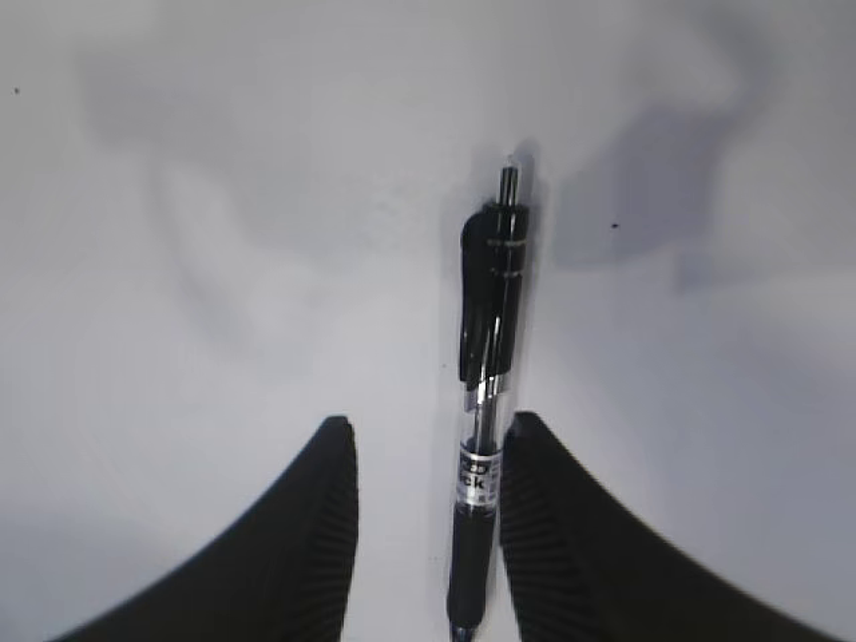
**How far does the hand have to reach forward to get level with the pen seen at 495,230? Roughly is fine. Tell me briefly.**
5 centimetres in the pointing direction.

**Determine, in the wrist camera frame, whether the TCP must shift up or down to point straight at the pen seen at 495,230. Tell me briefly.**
It has to go up to point at the pen seen at 495,230.

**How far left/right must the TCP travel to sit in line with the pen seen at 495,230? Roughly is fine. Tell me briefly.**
It's 2 centimetres right.

